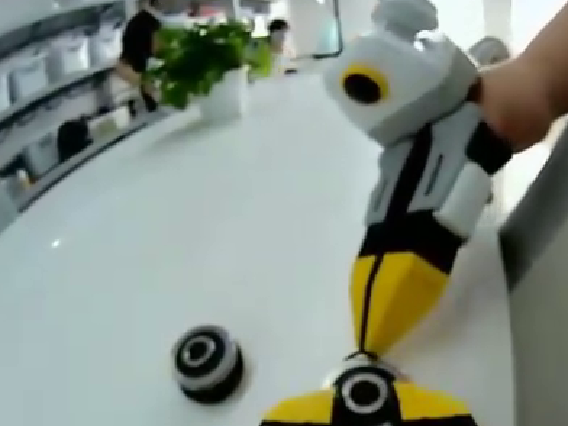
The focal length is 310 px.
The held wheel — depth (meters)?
0.110m

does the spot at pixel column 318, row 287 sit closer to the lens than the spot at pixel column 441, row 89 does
Nope

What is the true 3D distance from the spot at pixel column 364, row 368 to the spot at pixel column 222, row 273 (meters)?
0.147m

